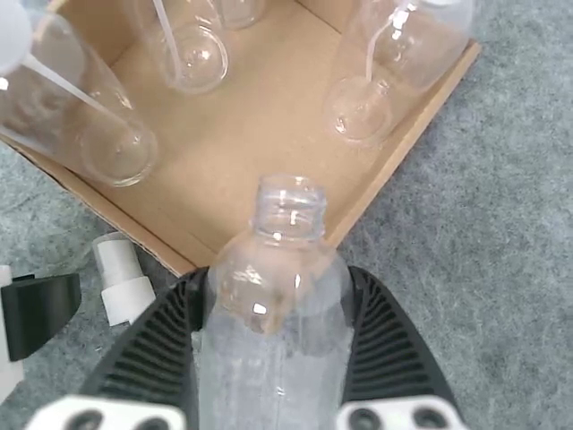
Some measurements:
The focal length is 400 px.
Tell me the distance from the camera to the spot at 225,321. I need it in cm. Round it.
12 cm

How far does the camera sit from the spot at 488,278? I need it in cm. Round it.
22 cm

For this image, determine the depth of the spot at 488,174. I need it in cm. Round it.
23 cm

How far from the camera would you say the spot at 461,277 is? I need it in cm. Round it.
22 cm

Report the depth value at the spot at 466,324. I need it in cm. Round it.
21 cm

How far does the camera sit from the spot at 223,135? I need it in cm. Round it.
22 cm

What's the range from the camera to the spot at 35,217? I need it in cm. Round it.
21 cm

